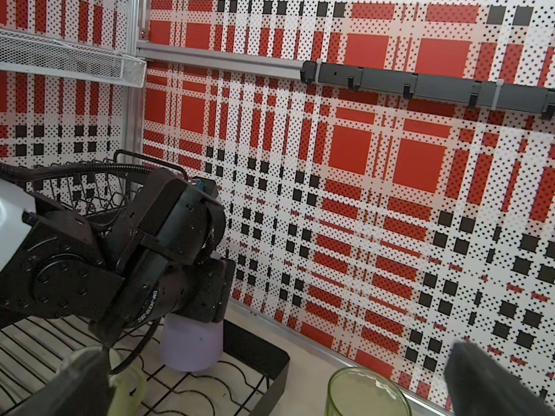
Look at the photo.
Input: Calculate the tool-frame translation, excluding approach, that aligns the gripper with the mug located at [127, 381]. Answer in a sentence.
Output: Before approaching the mug located at [127, 381], the arm must first move 6 inches to the left and 10 inches down.
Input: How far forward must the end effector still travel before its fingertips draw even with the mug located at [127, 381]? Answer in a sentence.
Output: Along the tool axis, the mug located at [127, 381] sits beyond the tool tip by 7 inches.
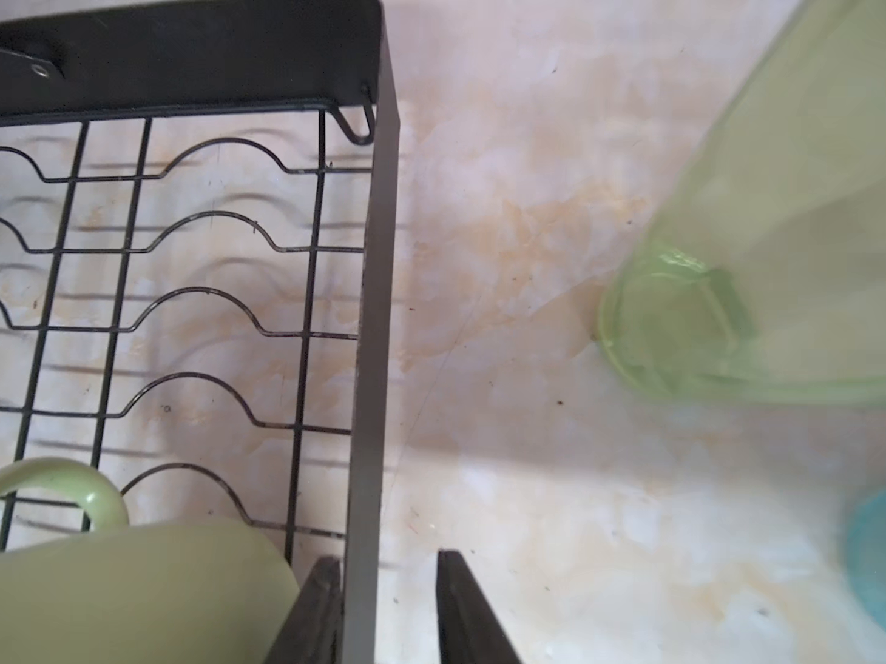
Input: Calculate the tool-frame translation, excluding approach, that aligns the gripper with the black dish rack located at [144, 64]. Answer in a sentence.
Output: Before approaching the black dish rack, the arm must first move 4 inches to the left and 4 inches up.
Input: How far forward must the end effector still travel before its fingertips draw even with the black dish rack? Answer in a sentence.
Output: Along the tool axis, the black dish rack sits beyond the tool tip by 5 inches.
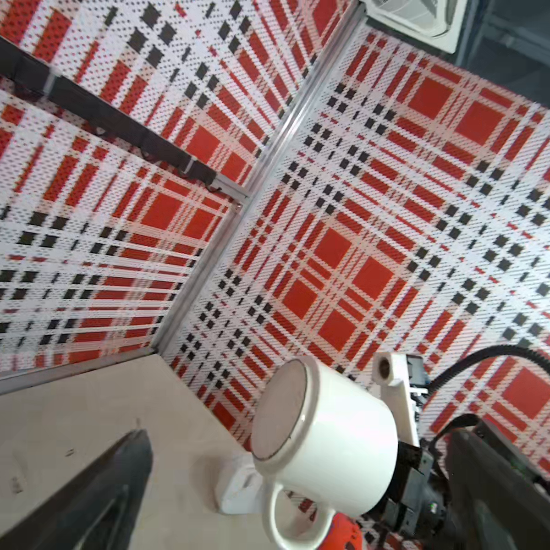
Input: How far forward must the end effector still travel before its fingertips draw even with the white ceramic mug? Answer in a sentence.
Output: Along the tool axis, the white ceramic mug sits beyond the tool tip by 3 inches.
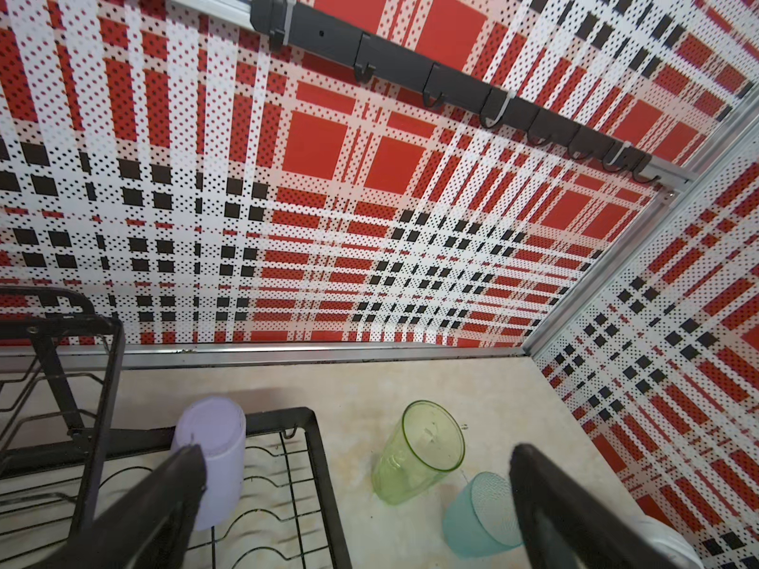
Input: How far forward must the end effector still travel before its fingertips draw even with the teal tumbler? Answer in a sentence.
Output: Along the tool axis, the teal tumbler sits beyond the tool tip by 6 inches.
